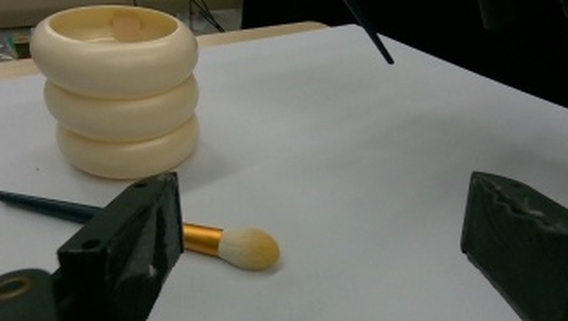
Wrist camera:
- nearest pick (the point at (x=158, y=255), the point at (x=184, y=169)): the point at (x=158, y=255)
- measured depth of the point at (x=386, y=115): 41.0 cm
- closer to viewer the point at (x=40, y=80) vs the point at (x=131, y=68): the point at (x=131, y=68)
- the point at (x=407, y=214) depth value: 28.1 cm
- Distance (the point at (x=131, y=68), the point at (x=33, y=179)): 11.2 cm
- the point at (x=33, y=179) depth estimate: 25.9 cm
